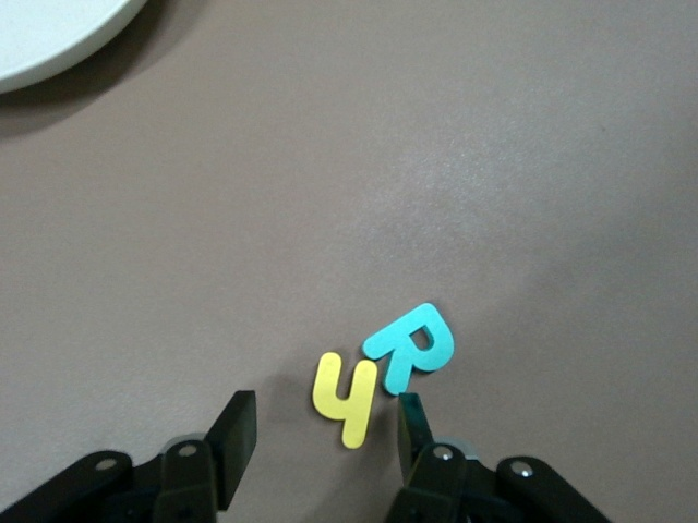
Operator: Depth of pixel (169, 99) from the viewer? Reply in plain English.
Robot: Close to 0.191 meters.
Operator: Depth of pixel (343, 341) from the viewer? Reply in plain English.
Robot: Somewhere near 0.174 meters.
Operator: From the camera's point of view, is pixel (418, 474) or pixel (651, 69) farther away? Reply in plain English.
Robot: I think pixel (651, 69).
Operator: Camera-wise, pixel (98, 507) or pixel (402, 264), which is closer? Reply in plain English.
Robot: Looks like pixel (98, 507).
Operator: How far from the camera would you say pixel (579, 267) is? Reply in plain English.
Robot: Roughly 0.184 meters from the viewpoint.
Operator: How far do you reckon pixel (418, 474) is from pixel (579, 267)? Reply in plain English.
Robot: Best guess: 0.126 meters.
